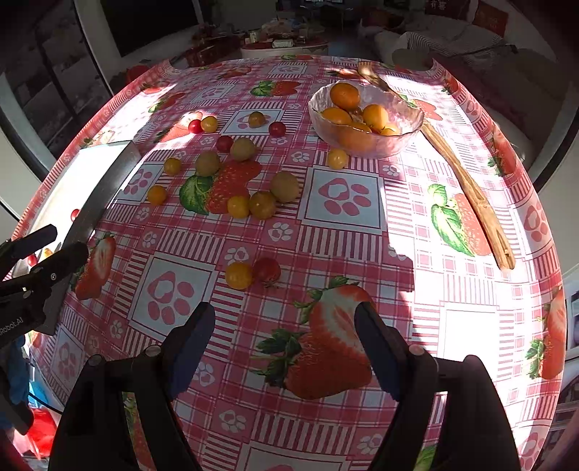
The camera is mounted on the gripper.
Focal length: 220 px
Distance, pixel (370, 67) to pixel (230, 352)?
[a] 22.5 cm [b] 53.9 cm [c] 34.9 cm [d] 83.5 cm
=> b
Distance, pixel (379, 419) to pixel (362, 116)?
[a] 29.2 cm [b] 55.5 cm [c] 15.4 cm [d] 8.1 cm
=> a
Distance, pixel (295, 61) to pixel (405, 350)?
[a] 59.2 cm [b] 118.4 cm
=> a
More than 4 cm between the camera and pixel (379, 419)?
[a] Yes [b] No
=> a
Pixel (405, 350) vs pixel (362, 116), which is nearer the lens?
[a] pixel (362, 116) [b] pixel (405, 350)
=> b
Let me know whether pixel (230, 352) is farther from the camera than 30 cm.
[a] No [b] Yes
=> a
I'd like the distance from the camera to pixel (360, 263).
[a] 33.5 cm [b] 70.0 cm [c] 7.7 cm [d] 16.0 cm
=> d
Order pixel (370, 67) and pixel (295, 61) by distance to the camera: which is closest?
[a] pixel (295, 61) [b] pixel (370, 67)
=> b
